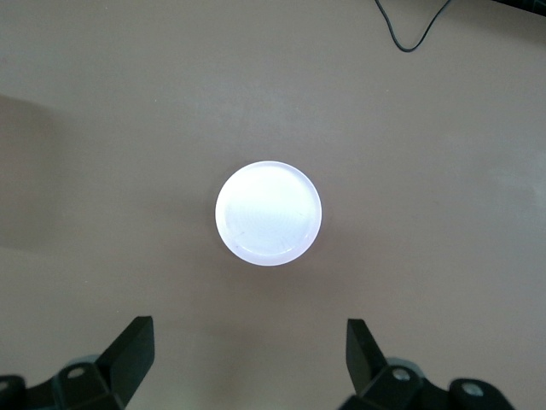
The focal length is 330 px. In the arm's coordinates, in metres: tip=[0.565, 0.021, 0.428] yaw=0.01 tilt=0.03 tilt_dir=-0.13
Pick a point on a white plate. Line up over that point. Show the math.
White plate: at (268, 214)
Spot straight below the gripper: (259, 211)
Offset right in the picture ≈ 0.017 m
Offset up in the picture ≈ -0.007 m
Picture right, in the arm's axes = (cos(yaw), sin(yaw)) = (cos(0.01), sin(0.01)) = (1.000, 0.010)
Picture up, in the arm's axes = (-sin(yaw), cos(yaw)) = (-0.010, 1.000)
Move = offset right · picture right + offset up · picture up = 0.017 · (1.000, 0.010) + (-0.007) · (-0.010, 1.000) = (0.017, -0.007) m
Target = tip + move = (0.565, 0.021) + (0.017, -0.007) = (0.582, 0.014) m
Distance to move = √(0.017² + (-0.007)²) = 0.018 m
Lined up before moving (within 0.02 m)? 0.018 < 0.02, so yes
